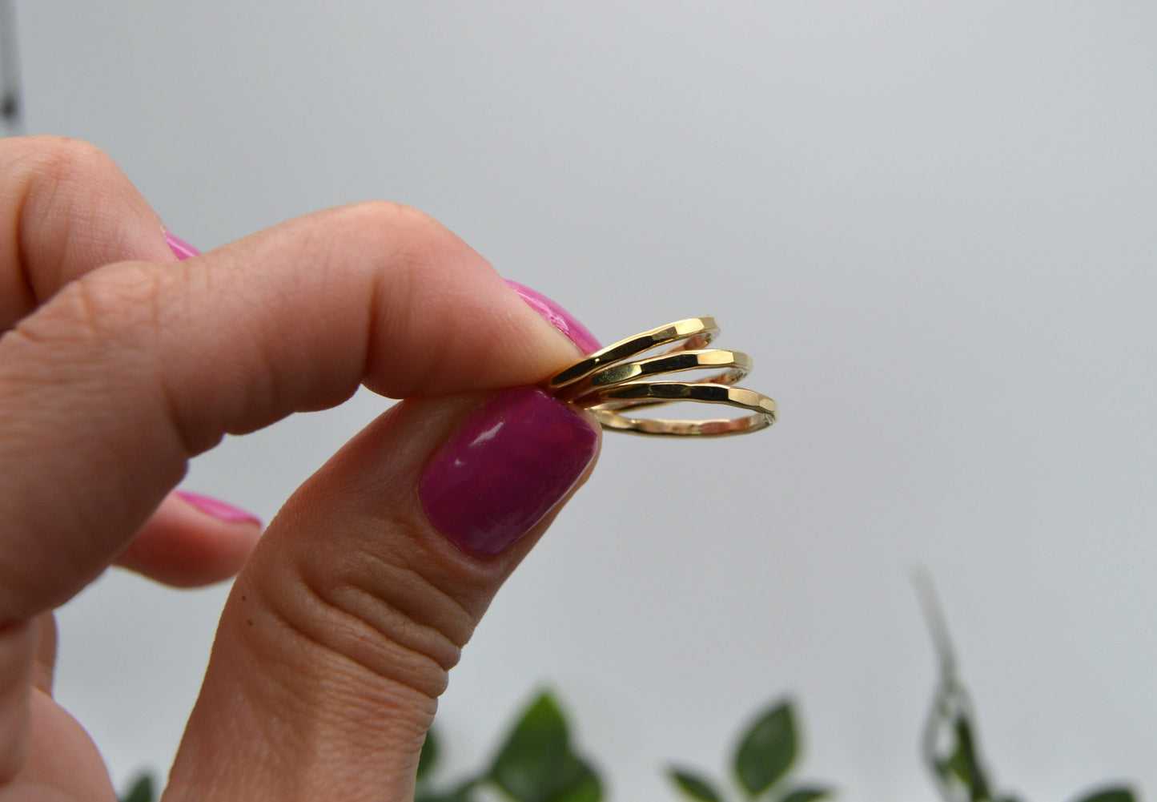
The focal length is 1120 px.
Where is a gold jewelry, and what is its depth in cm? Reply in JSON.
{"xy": [637, 389], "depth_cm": 9.6}
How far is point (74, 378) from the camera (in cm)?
7.8
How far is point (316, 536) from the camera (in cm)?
9.1
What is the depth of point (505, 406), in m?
0.094
